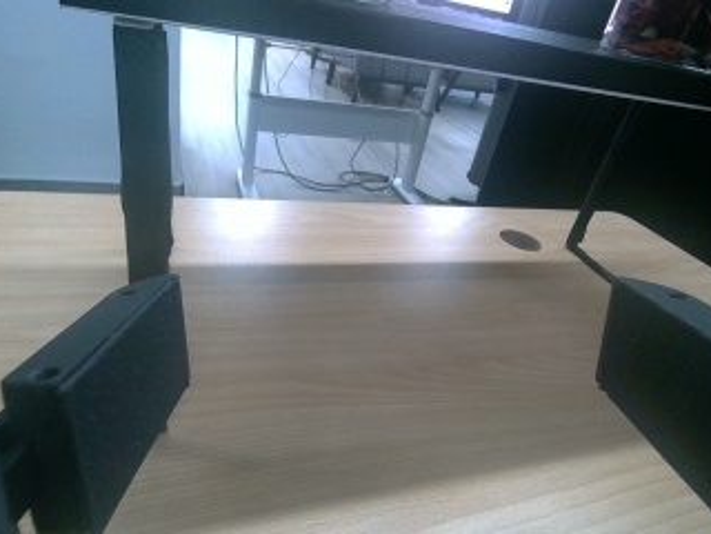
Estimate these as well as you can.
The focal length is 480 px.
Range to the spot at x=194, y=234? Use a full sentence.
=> The estimated depth of the spot at x=194, y=234 from the camera is 38.2 centimeters.
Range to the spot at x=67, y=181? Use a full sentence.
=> The estimated depth of the spot at x=67, y=181 from the camera is 145.3 centimeters.
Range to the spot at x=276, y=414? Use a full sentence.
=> The estimated depth of the spot at x=276, y=414 from the camera is 24.5 centimeters.
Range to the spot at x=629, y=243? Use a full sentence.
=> The estimated depth of the spot at x=629, y=243 from the camera is 53.1 centimeters.
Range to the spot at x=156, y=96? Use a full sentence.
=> The estimated depth of the spot at x=156, y=96 from the camera is 14.4 centimeters.
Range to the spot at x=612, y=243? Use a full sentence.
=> The estimated depth of the spot at x=612, y=243 from the camera is 52.2 centimeters.
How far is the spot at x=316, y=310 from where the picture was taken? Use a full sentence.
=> From where the picture was taken, the spot at x=316, y=310 is about 32.7 centimeters away.
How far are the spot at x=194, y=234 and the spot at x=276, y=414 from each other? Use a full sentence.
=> The distance separating the spot at x=194, y=234 and the spot at x=276, y=414 is roughly 19.2 centimeters.
